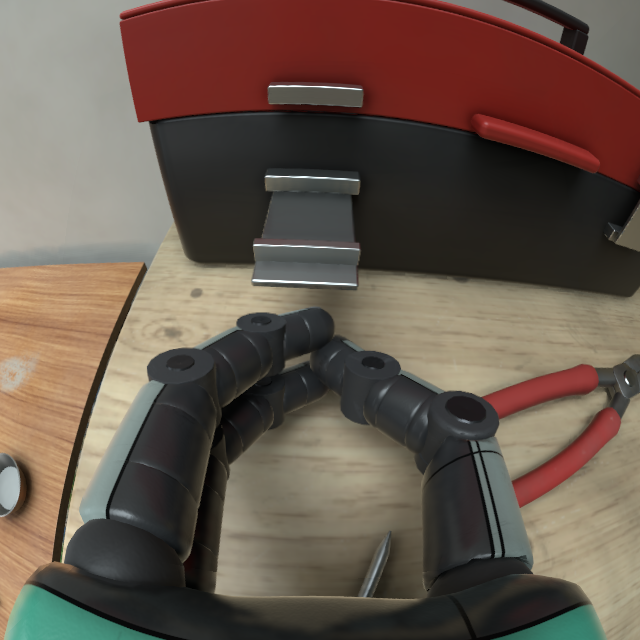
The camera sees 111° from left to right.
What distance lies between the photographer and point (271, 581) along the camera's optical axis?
95 mm

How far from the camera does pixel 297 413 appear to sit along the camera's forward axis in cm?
13.9

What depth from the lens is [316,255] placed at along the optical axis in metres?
0.110

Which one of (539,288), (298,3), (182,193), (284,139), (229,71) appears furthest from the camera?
(539,288)

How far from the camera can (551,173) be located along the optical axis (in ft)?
0.412

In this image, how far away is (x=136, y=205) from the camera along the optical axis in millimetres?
468

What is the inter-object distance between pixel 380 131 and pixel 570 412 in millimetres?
171

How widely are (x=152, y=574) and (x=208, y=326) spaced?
0.466ft

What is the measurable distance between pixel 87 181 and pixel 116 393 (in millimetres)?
481

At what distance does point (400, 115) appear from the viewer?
11.5 cm

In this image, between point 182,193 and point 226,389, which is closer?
point 226,389

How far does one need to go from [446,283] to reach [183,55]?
18.2 cm

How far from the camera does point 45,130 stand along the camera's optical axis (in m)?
0.330

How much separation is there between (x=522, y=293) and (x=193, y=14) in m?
0.233

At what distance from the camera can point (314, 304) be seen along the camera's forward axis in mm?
176

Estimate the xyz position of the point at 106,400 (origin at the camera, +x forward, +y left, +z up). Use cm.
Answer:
(13.5, 10.4, -3.9)

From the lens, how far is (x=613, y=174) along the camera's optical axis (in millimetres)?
116

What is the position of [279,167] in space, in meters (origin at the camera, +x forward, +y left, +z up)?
(0.137, 0.018, 0.069)

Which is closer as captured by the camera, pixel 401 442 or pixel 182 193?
pixel 401 442

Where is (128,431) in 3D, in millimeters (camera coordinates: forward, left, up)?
(52, 36, -21)

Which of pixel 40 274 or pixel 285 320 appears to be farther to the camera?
pixel 40 274

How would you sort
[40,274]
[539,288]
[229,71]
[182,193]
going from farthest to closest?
[40,274]
[539,288]
[182,193]
[229,71]

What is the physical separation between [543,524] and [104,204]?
2.160 feet
